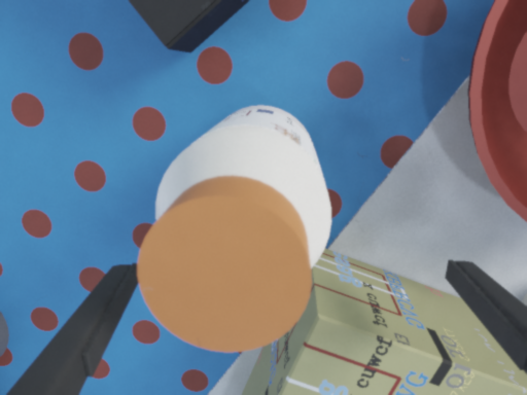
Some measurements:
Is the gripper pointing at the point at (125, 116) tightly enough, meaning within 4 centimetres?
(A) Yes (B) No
B
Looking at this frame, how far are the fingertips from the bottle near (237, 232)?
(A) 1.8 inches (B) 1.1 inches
A
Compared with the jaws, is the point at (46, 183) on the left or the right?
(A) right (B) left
B
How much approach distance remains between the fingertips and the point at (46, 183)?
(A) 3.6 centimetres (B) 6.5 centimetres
B
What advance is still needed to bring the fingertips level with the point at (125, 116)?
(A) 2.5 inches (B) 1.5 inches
A
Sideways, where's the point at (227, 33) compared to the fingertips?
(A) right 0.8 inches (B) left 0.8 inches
B
